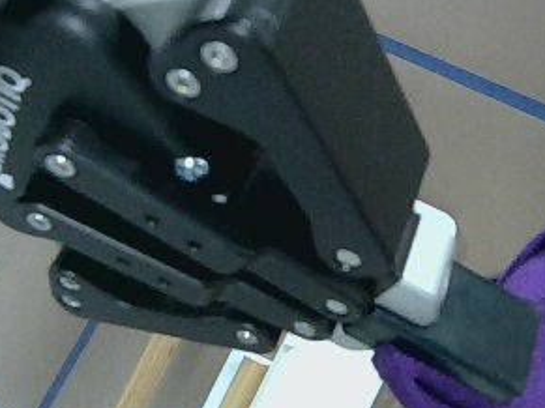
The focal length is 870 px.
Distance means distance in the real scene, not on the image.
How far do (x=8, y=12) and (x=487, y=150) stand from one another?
0.44 m

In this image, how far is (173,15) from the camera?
0.14 m

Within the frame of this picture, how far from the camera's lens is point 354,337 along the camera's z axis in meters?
0.19

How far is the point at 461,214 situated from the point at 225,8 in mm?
441

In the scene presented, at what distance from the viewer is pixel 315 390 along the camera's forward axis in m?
0.57

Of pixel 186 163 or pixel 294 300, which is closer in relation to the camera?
pixel 186 163

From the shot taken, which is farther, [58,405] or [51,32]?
[58,405]

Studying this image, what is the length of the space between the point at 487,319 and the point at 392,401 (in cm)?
37.2

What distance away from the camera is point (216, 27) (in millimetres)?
123

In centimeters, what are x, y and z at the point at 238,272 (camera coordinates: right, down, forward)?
(-0.7, 1.5, 18.7)

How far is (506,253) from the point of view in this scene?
0.52 metres

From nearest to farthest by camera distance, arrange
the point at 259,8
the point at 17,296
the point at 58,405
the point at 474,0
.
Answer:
the point at 259,8 → the point at 474,0 → the point at 58,405 → the point at 17,296

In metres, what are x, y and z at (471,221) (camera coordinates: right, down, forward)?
(0.125, 0.011, 0.541)

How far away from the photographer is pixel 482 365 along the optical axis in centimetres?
17.9

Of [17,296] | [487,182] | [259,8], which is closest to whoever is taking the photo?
[259,8]

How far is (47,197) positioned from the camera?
17.8 centimetres

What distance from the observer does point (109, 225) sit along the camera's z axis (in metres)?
0.18

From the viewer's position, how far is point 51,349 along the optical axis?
2.318 feet

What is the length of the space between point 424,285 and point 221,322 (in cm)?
5.2

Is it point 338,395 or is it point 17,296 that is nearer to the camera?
point 338,395

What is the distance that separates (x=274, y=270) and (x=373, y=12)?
0.48 metres

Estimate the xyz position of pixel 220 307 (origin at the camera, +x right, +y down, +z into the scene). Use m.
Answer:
(-0.012, 0.024, 0.199)
